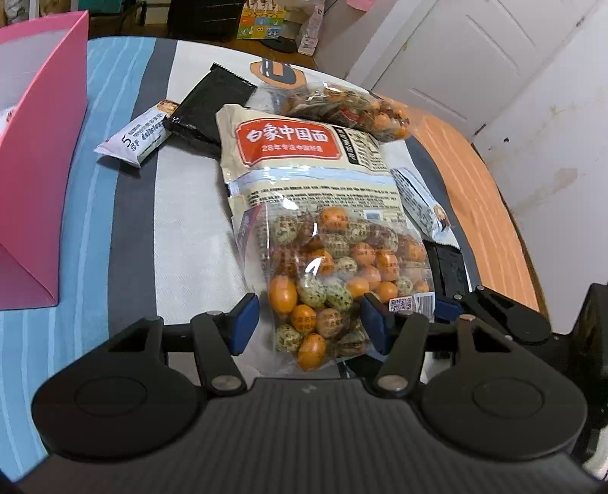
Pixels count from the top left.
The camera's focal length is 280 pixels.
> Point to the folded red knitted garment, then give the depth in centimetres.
The camera can't see the folded red knitted garment from here.
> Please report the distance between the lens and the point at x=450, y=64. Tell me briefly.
The camera is 105 cm from the point at x=450, y=64.
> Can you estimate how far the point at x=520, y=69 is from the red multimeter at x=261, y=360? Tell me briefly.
I'd need a view that shows the red multimeter, and this one doesn't.
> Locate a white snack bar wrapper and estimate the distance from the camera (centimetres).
x=137, y=139, 18 cm
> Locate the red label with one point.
x=291, y=149
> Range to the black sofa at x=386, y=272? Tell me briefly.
This image doesn't seem to have a black sofa in it.
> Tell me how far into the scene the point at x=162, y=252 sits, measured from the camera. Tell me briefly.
It's roughly 17 cm from the lens.
